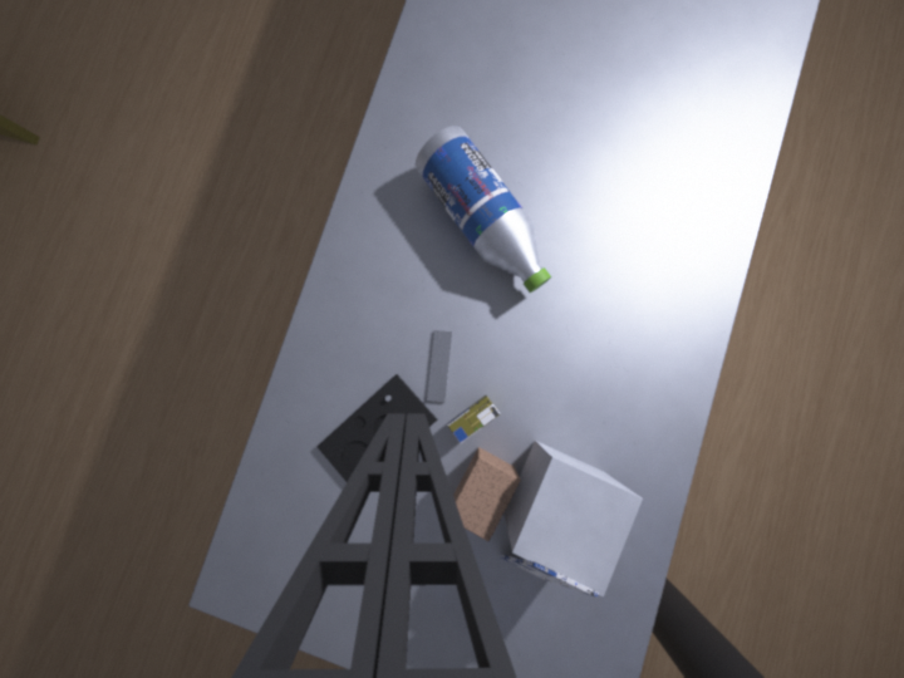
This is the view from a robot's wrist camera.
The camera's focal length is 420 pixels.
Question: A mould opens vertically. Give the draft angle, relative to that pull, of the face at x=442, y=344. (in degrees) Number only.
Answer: 90

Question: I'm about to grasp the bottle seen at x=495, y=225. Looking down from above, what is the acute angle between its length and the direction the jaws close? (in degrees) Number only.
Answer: 55

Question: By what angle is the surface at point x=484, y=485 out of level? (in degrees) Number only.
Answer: 0

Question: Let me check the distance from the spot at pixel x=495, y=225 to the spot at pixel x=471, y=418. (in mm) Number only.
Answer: 204

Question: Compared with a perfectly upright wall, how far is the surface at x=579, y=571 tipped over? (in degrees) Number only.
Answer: 90

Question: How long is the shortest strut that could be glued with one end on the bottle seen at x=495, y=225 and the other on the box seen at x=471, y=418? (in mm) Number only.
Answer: 123

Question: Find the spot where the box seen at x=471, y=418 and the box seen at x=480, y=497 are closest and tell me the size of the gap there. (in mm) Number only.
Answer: 21

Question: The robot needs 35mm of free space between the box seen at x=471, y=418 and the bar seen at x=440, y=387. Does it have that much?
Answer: no

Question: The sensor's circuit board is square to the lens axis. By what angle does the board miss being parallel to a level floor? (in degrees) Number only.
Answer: 7

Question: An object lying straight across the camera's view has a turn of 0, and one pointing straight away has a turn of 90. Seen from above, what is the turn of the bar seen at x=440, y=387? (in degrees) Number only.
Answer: 84

